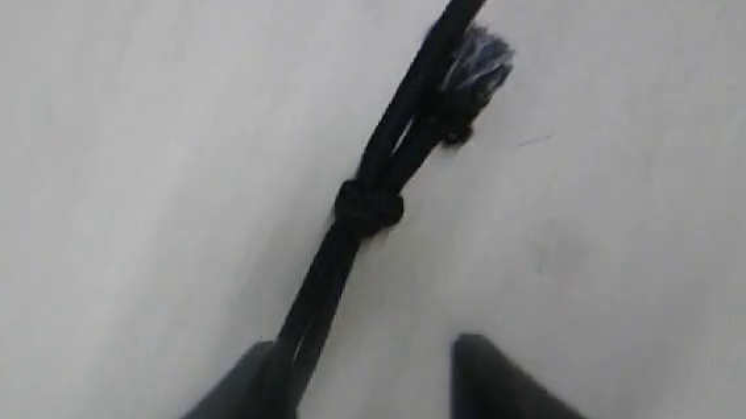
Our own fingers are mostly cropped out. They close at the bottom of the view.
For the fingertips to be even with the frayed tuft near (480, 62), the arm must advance 9.6cm.
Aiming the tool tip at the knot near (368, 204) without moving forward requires 0.1cm to the left and 1.7cm up.
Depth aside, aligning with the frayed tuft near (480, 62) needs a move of 3.2cm to the right and 5.5cm up.
